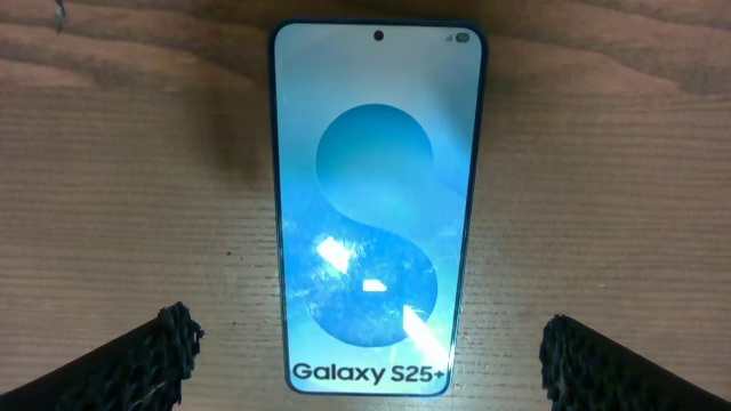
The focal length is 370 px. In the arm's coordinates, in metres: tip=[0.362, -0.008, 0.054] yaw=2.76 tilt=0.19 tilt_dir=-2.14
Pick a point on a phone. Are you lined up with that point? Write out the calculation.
Phone: at (377, 80)
Spot straight below the gripper: (361, 253)
Offset right in the image ~ 0.006 m
Offset up in the image ~ 0.066 m
Image right, in the arm's axes = (cos(yaw), sin(yaw)) = (cos(2.76), sin(2.76)) = (-0.928, 0.372)
Image up, in the arm's axes = (-sin(yaw), cos(yaw)) = (-0.372, -0.928)
Move = offset right * image right + offset up * image up = 0.006 * (-0.928, 0.372) + 0.066 * (-0.372, -0.928) = (-0.030, -0.059) m
Target = tip + move = (0.362, -0.008) + (-0.030, -0.059) = (0.332, -0.067) m
Distance to move = sqrt((-0.030)**2 + (-0.059)**2) = 0.066 m
Lined up (within 0.02 m)? 0.066 >= 0.02, so no
